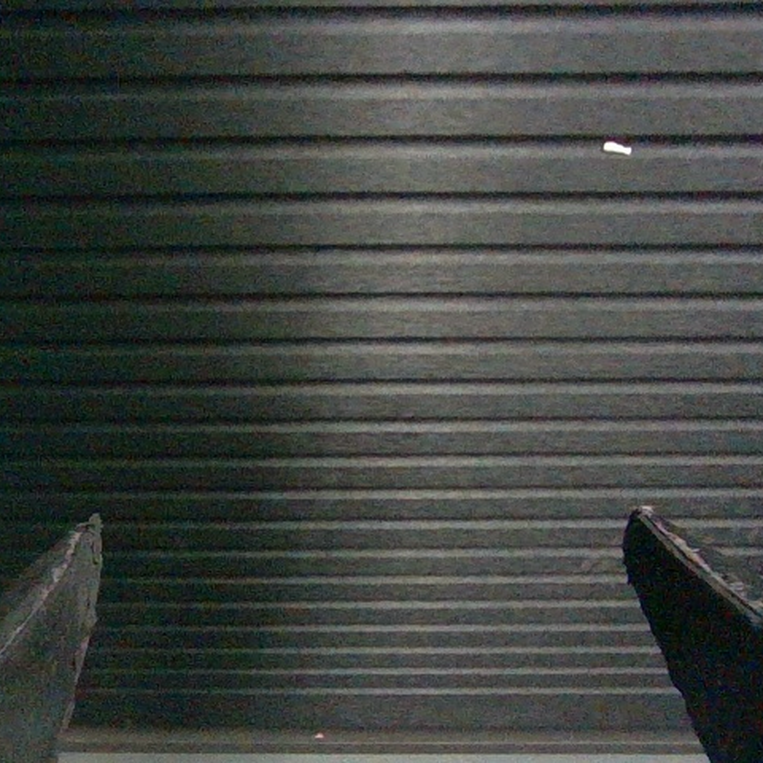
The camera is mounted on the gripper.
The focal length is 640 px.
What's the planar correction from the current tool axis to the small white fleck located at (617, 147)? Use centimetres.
11.9 centimetres to the right; 2.7 centimetres up.
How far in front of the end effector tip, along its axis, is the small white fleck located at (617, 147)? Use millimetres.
Around 204 millimetres.
